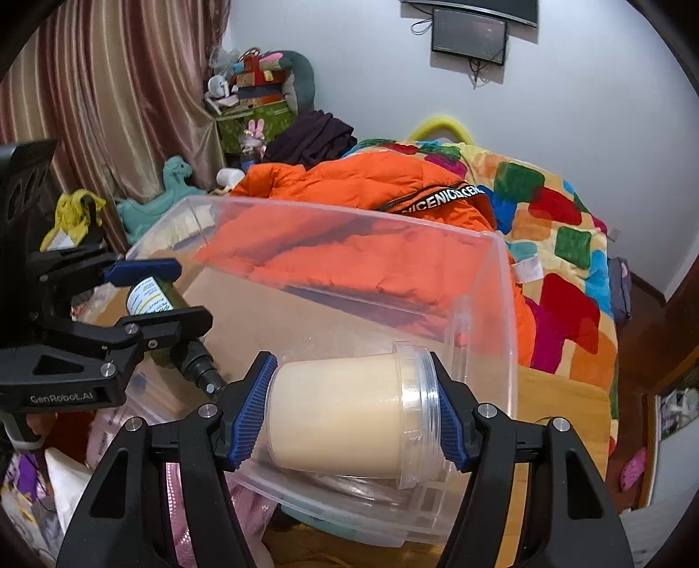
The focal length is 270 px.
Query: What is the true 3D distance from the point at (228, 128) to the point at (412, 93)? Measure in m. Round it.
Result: 1.17 m
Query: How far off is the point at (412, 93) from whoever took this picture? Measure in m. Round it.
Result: 1.24 m
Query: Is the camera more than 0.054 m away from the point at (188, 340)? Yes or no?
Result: yes
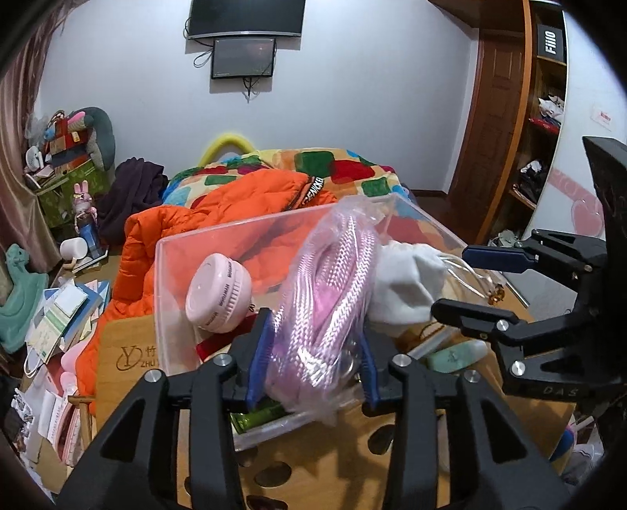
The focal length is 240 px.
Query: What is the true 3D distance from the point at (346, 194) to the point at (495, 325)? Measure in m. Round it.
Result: 0.71 m
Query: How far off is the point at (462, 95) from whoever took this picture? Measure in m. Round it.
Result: 1.67 m
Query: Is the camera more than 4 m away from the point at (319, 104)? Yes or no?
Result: no
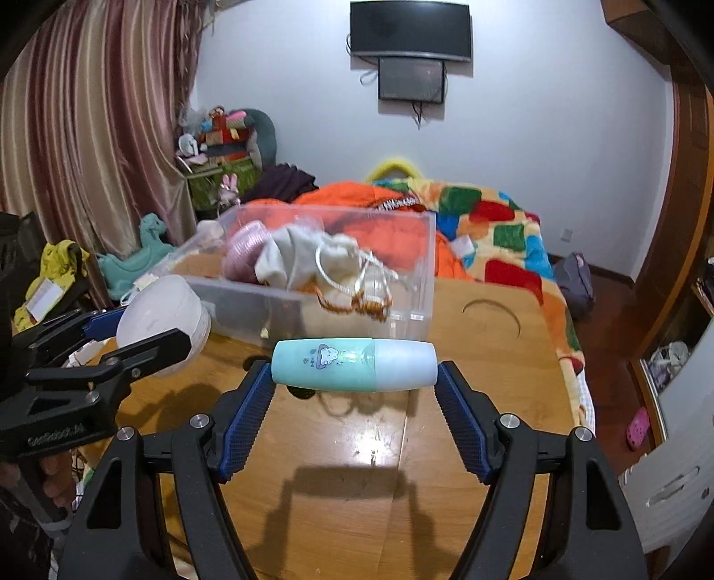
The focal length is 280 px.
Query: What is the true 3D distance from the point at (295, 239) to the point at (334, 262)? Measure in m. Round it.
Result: 0.03 m
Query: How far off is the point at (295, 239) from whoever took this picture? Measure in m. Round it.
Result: 0.20 m
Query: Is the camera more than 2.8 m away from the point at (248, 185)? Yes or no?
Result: no
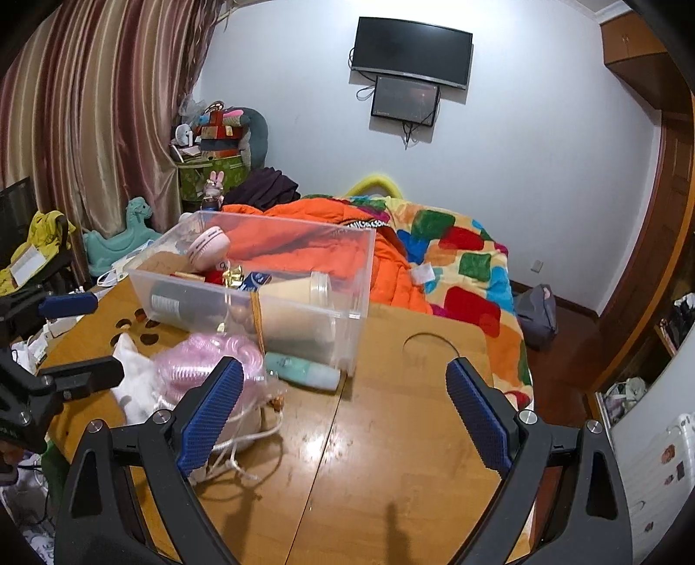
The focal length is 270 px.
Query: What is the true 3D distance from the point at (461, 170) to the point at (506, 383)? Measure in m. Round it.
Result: 1.52 m
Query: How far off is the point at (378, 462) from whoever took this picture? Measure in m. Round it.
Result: 0.18 m
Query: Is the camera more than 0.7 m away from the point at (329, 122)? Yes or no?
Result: yes
